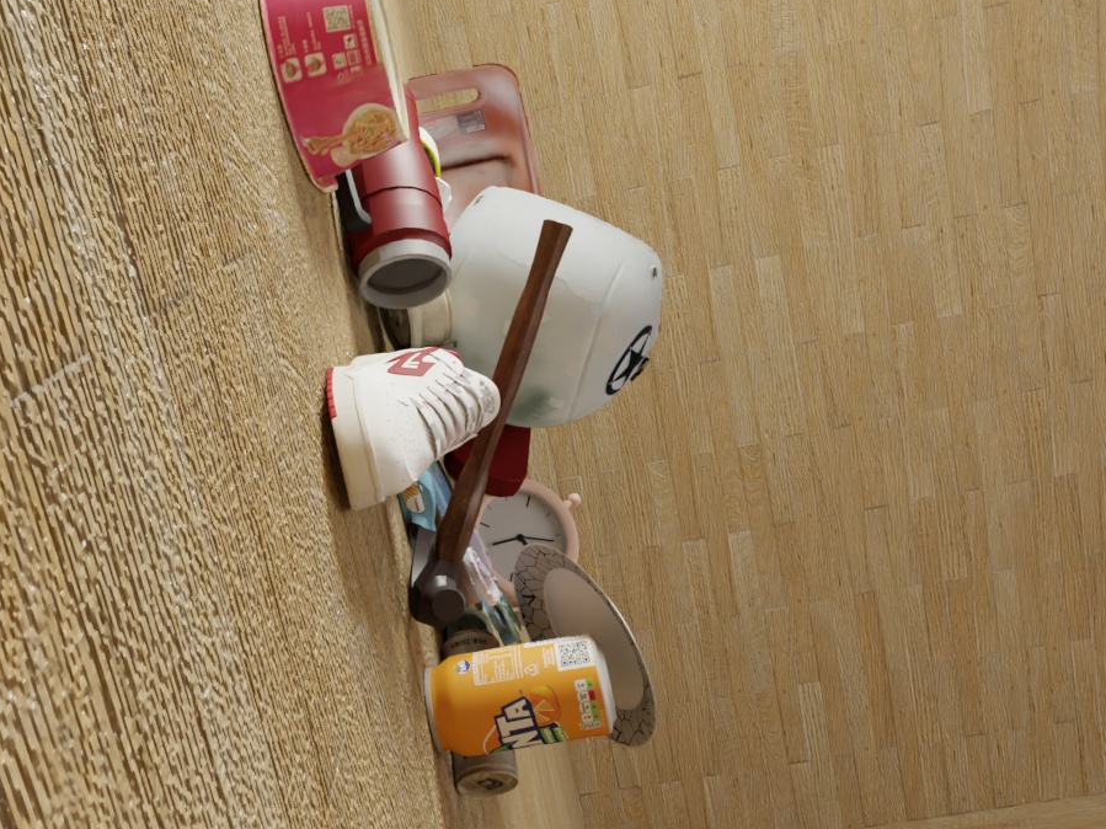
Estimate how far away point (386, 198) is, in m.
0.918
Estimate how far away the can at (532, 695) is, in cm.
89.9
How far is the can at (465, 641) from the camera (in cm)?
98.8
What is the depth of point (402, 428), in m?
0.740
